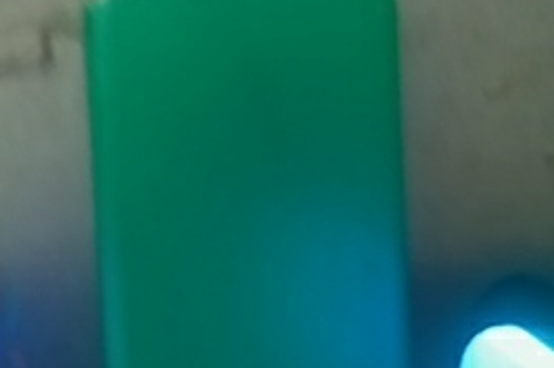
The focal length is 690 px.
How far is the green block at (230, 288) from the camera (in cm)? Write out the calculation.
True size ≈ 2.9 cm
Edge pixels: (100, 294), (407, 281)
Apparent size = sqrt((407 - 100)^2 + (294 - 281)^2) = 307 px
Depth = focal length * true size / apparent size = 690 * 2.9 / 307 = 6.5 cm
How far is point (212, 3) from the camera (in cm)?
6.1
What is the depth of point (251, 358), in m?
0.063
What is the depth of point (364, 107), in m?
0.063
